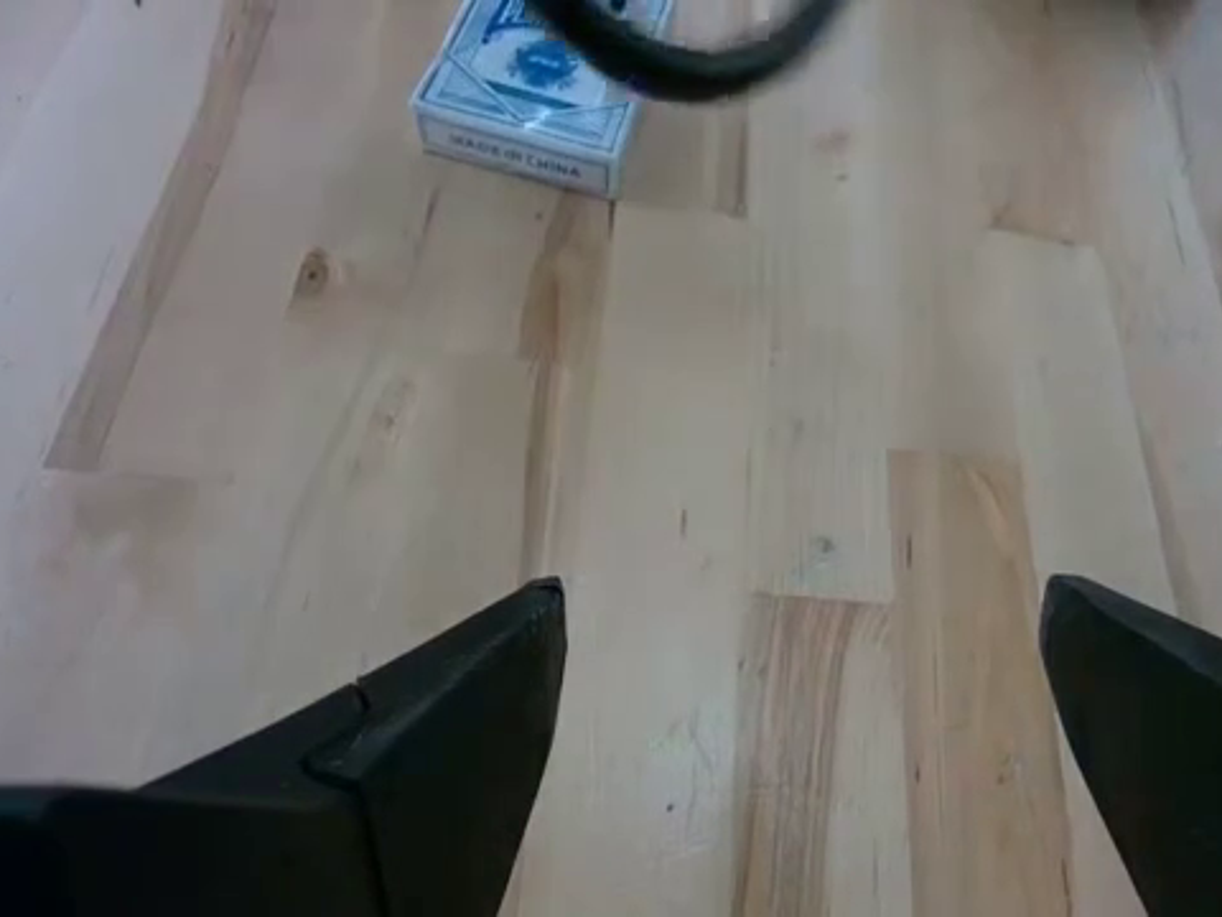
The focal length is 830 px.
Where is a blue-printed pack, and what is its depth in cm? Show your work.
Location: (520, 113)
Opposite edges: (431, 64), (635, 118)
Size in pixels = sqrt((635 - 431)**2 + (118 - 64)**2) = 211 px
True size ~ 6.6 cm
Distance = focal length * true size / size in pixels = 830 * 6.6 / 211 = 26.0 cm
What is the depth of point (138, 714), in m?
0.18
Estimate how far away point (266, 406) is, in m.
0.22
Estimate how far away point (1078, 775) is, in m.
0.22
